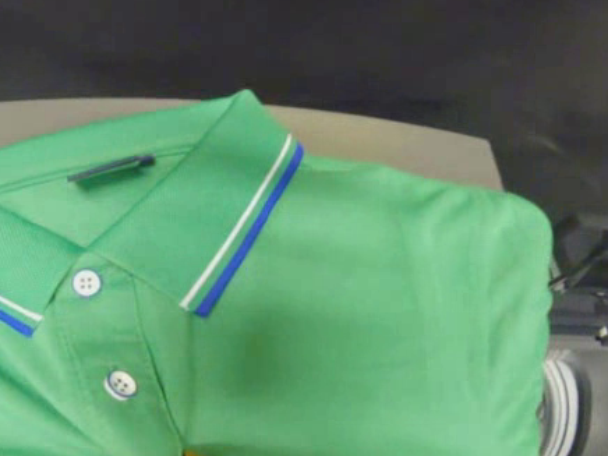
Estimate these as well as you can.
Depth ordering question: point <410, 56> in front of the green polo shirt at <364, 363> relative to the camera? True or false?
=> false
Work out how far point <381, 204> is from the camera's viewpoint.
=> It's 0.189 m away.
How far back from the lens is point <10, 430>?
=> I'd say 0.109 m.
